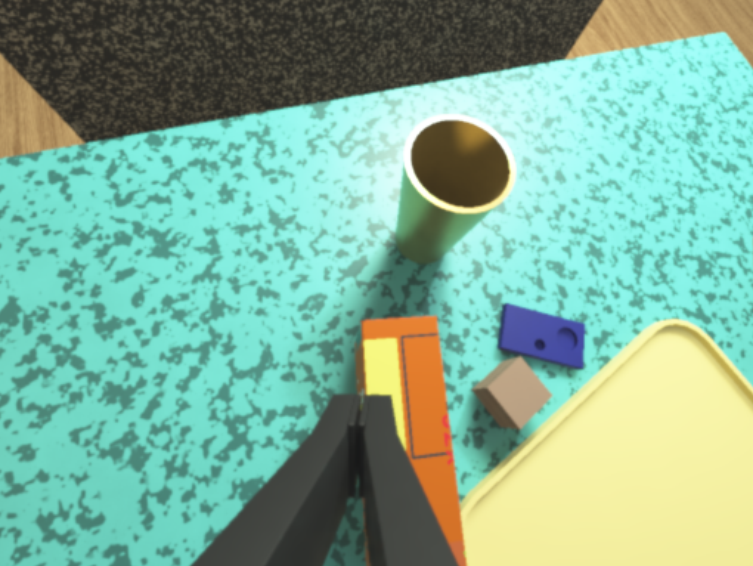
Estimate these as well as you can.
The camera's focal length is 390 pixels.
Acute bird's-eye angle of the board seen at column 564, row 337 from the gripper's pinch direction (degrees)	12 degrees
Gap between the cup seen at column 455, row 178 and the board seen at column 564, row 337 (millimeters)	64 mm
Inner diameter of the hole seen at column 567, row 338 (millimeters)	19 mm
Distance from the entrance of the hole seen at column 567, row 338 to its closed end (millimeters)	5 mm
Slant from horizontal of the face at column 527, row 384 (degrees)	0 degrees
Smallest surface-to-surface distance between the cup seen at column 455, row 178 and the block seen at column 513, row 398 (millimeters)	95 mm
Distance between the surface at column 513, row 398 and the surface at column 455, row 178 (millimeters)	164 mm
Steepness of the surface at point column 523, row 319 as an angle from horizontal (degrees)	0 degrees
